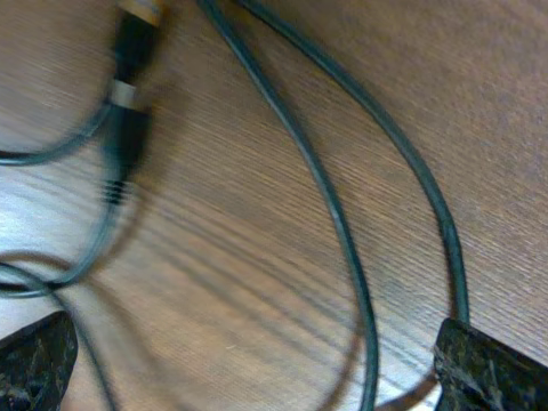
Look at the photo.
Point (482, 287) appears at a camera distance of 16.3cm.
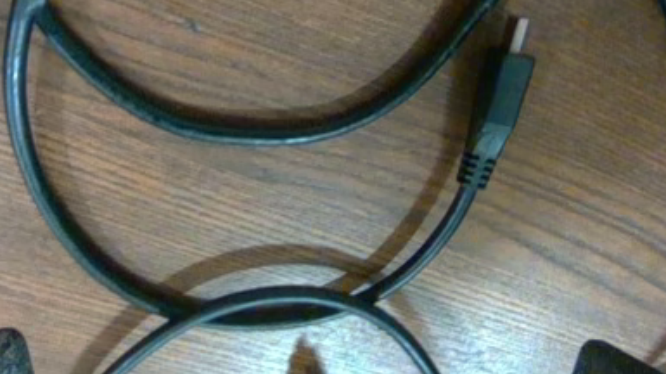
Point (25, 28) appears at a camera distance of 13.8cm.
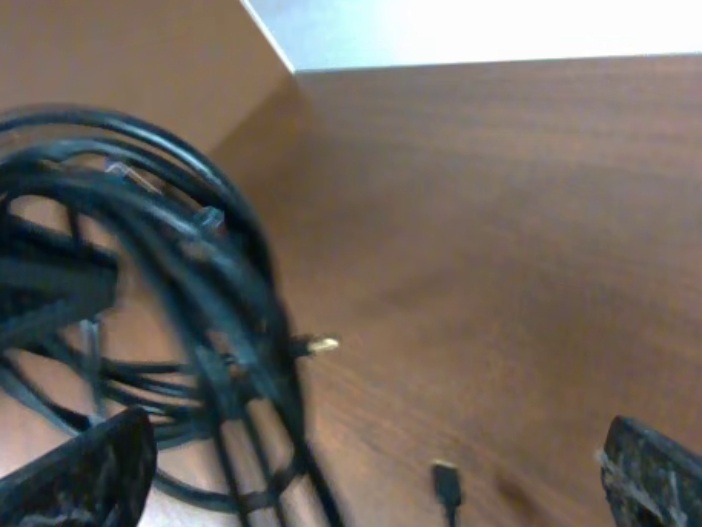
Point (453, 484) appears at a camera distance of 28.7cm.
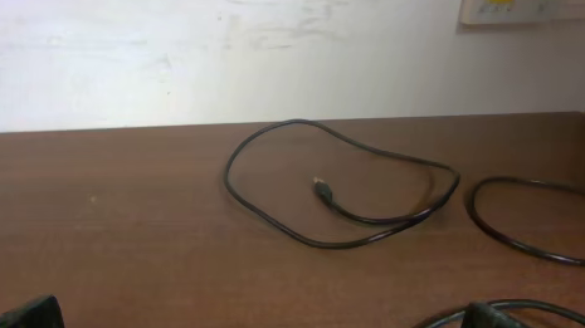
Point (554, 314) appears at a camera distance of 31.9cm.
